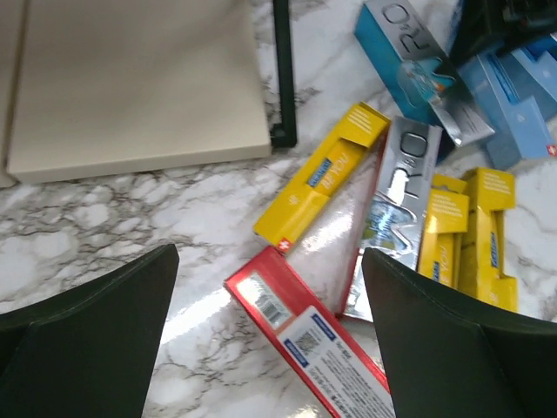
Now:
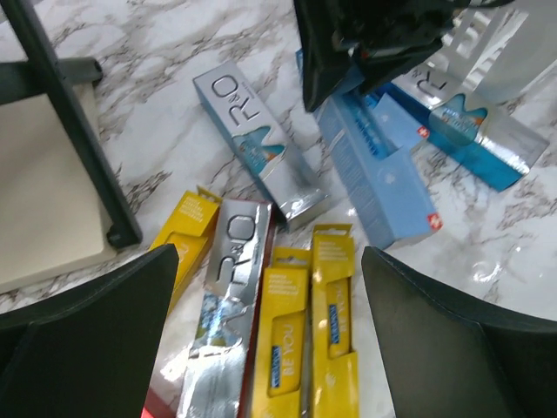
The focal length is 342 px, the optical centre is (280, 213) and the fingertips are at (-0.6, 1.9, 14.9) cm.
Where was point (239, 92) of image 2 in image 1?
[411, 23]
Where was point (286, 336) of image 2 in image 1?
[442, 255]
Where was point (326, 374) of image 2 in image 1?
[490, 292]
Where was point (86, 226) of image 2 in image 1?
[251, 118]
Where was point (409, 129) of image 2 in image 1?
out of view
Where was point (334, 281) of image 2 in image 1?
[495, 211]
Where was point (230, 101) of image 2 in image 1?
[401, 29]
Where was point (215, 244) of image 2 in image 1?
[387, 154]
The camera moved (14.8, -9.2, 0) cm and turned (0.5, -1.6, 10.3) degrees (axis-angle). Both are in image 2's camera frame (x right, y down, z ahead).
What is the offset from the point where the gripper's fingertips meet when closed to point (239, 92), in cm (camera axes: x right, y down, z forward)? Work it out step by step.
Match in image 1: (411, 23)
Lens distortion: small
Corrected for the turn = (411, 23) rotated by (-0.5, 1.6, -10.3) degrees = (385, 4)
Shift in x = 385 - 239 = 146 px
Pixels from centre = 385 - 280 = 105 px
Depth = (focal length * move right - pixels from centre * move ahead) / shift = (342 * 14.8 - 105 * 0) / 146 = (5061.6 - 0) / 146 = 5061.6 / 146 = 34.7 cm
Right of the camera = (x - centre x) * depth / focal length = (239 - 280) * 34.7 / 342 = -4.2 cm
Down from the camera = (y - centre y) * depth / focal length = (92 - 213) * 34.7 / 342 = -12.3 cm
Offset = (right, down, depth) - fingertips = (-4.2, -12.3, 34.7) - (-0.6, 1.9, 14.9) = (-3.6, -14.2, 19.8) cm
Between the fingers? no
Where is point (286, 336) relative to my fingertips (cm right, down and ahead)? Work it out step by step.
Match in image 1: (442, 255)
Lens distortion: small
Corrected for the turn = (442, 255) rotated by (-0.5, 1.6, -10.3) degrees = (459, 228)
Shift in x = 459 - 286 = 173 px
Pixels from centre = 459 - 280 = 179 px
Depth = (focal length * move right - pixels from centre * move ahead) / shift = (342 * 14.8 - 179 * 0) / 173 = (5061.6 - 0) / 173 = 5061.6 / 173 = 29.3 cm
Right of the camera = (x - centre x) * depth / focal length = (286 - 280) * 29.3 / 342 = 0.5 cm
Down from the camera = (y - centre y) * depth / focal length = (336 - 213) * 29.3 / 342 = 10.5 cm
Offset = (right, down, depth) - fingertips = (0.5, 10.5, 29.3) - (-0.6, 1.9, 14.9) = (1.1, 8.6, 14.4) cm
Between the fingers? no
